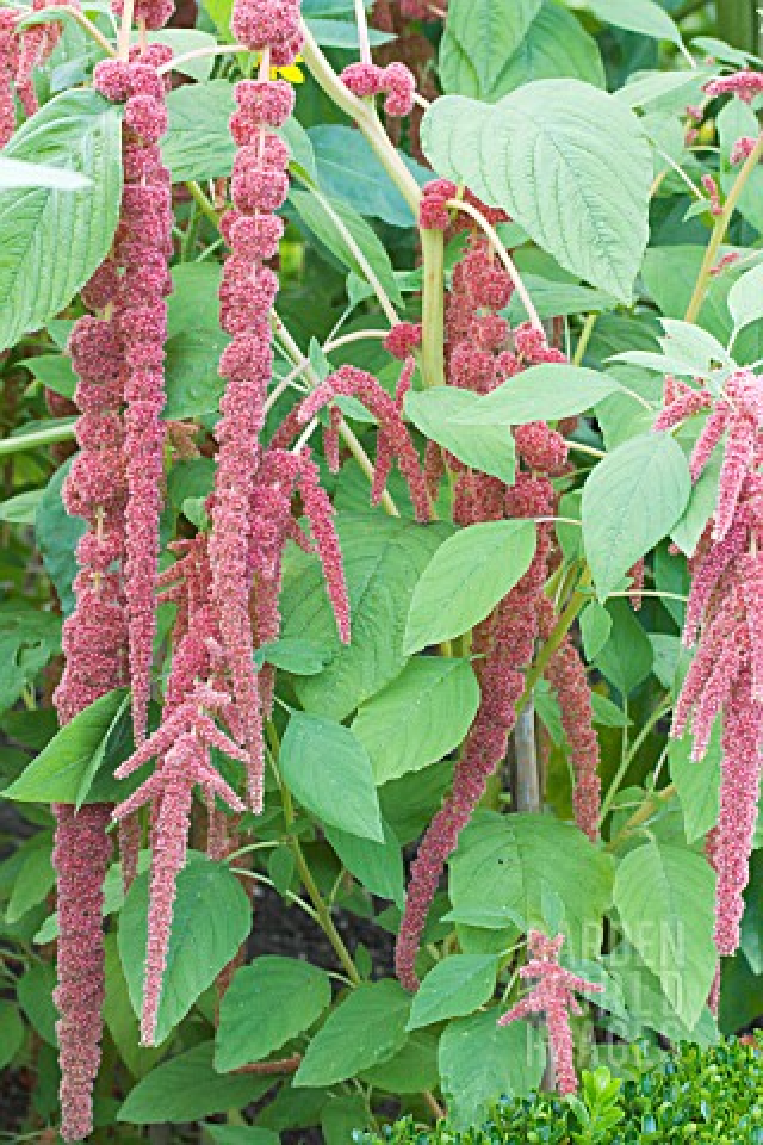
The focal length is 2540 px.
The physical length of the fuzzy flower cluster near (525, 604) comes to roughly 0.4 meters.
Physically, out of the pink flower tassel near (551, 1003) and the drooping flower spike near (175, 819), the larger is the drooping flower spike.
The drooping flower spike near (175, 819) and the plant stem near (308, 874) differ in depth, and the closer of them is the drooping flower spike.
